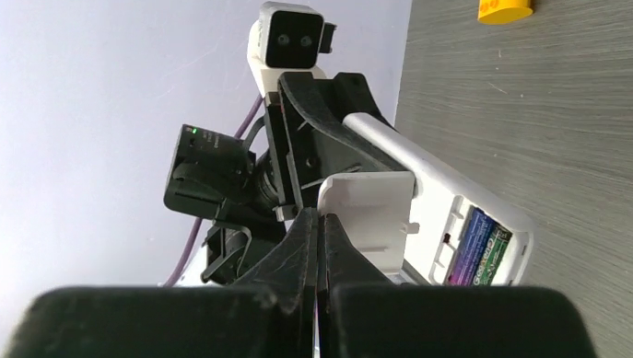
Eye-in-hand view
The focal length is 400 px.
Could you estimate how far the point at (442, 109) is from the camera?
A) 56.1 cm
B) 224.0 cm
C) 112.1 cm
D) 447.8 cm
A
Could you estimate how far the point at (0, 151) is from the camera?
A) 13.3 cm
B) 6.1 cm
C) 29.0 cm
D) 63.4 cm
D
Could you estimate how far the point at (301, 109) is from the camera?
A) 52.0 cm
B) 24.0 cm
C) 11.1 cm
B
